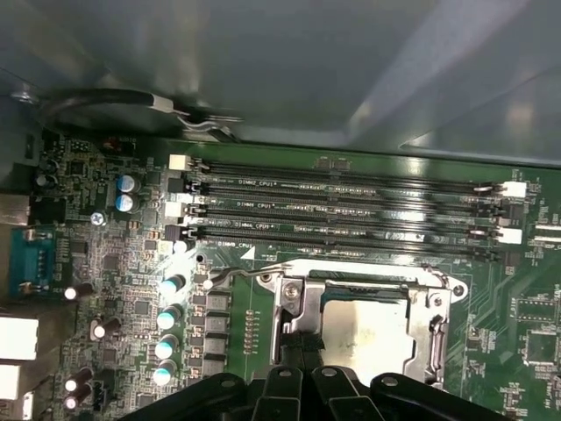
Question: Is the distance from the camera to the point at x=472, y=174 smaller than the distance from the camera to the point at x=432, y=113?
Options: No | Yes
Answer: No

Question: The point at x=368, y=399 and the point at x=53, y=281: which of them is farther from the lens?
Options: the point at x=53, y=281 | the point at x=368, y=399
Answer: the point at x=53, y=281

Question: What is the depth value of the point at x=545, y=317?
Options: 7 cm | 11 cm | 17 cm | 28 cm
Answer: 17 cm

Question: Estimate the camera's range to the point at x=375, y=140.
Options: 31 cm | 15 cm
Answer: 15 cm

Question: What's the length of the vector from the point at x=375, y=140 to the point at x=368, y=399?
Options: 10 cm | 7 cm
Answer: 10 cm

